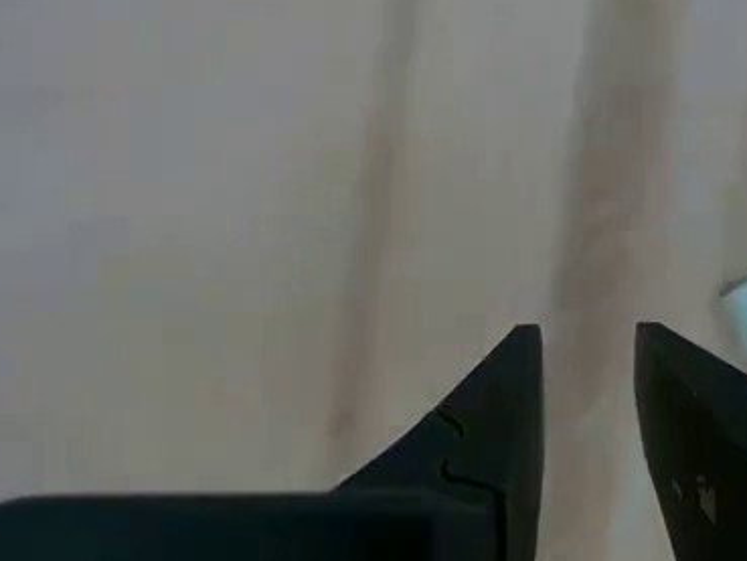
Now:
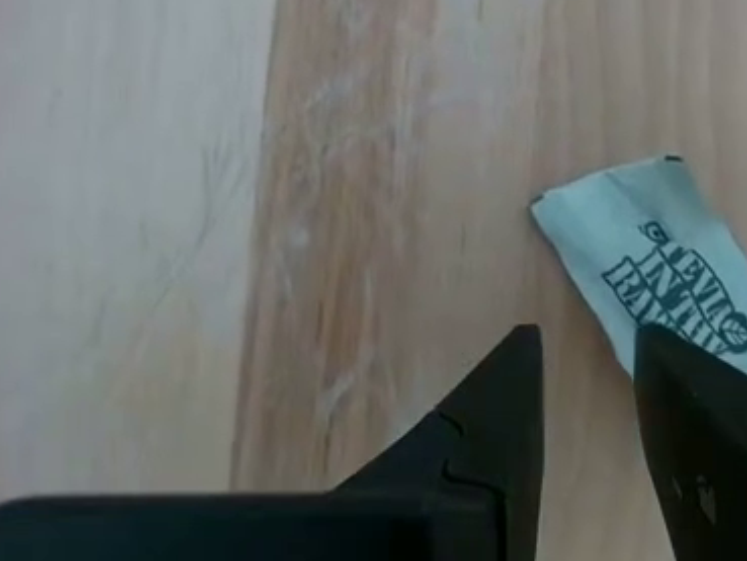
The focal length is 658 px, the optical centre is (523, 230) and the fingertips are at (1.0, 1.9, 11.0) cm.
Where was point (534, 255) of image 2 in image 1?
[720, 332]
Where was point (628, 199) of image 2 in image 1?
out of view
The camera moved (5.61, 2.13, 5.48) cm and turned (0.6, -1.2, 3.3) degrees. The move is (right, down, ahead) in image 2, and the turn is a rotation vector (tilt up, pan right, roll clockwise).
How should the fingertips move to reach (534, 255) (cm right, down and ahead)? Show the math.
Match in image 1: (720, 332)
Lens distortion: small
Without the rotation = (720, 332) rotated by (-0.6, 1.2, -3.3) degrees = (741, 328)
Parallax in x = 741 - 534 = 207 px
Pixels from centre = 741 - 523 = 218 px
Depth = (focal length · move right - pixels from centre · move ahead) / parallax = (658 · 5.61 - 218 · 5.48) / 207 = (3691.38 - 1194.64) / 207 = 2496.74 / 207 = 12.1 cm
Right of the camera = (x - centre x) · depth / focal length = (534 - 523) · 12.1 / 658 = 0.2 cm
Down from the camera = (y - centre y) · depth / focal length = (255 - 230) · 12.1 / 658 = 0.5 cm
From the fingertips = (right, down, depth) - fingertips = (0.2, 0.5, 12.1) - (1.0, 1.9, 11.0) = (-0.8, -1.4, 1.1) cm
Between the fingers? no
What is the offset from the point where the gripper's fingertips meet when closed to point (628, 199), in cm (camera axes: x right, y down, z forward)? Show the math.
Match in image 1: out of view, so can't triangulate
Depth ≈ 12.1 cm
Right of the camera = (x - centre x) · depth / focal length = (628 - 523) · 12.1 / 658 = 1.9 cm
Down from the camera = (y - centre y) · depth / focal length = (199 - 230) · 12.1 / 658 = -0.6 cm
From the fingertips = (right, down, depth) - fingertips = (1.9, -0.6, 12.1) - (1.0, 1.9, 11.0) = (0.9, -2.5, 1.1) cm
Between the fingers? no
